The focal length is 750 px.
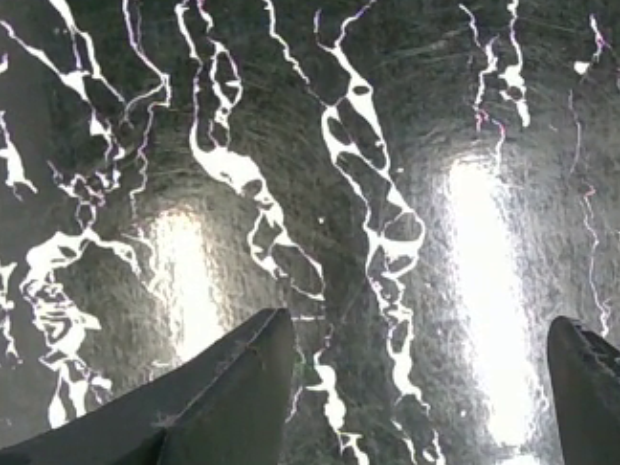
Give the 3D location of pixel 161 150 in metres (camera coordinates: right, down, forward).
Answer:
(-0.060, -0.034, 0.323)

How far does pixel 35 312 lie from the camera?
0.330 m

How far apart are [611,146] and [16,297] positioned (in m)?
0.261

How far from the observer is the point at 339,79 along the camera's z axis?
0.318 meters

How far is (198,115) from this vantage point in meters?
0.321

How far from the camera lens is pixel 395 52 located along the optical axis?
316 mm

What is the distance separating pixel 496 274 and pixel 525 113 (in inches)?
2.82

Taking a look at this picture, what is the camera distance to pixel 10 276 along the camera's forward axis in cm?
32.9

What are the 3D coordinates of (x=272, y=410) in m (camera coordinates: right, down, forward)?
(-0.006, 0.032, 0.135)

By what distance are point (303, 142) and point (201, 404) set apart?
0.759ft

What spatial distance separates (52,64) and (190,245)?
9.1cm

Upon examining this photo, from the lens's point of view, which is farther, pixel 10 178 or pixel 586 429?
pixel 10 178

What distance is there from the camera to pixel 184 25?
319 mm

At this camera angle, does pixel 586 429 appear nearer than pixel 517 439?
Yes

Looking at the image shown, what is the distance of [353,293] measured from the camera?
0.324m

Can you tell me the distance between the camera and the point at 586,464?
11.6cm

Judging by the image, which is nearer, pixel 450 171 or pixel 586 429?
pixel 586 429

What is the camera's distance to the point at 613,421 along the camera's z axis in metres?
0.098

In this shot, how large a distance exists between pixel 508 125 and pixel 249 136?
0.363 ft

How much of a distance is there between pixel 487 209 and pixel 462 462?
114 mm

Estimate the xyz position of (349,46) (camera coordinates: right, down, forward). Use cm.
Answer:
(1.7, -7.8, 31.7)
